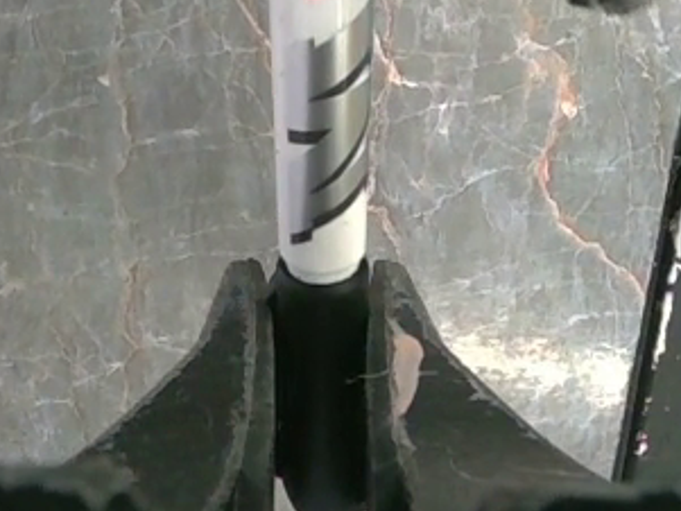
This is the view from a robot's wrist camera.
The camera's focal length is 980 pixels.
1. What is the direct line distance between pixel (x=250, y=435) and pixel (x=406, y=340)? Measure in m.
Close to 0.027 m.
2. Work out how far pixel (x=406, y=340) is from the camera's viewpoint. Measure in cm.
11.0 cm, roughly.
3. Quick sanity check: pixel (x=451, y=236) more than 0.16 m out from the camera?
Yes.
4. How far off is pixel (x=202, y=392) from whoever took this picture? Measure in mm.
97 mm, roughly.
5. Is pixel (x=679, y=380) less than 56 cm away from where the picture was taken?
Yes.
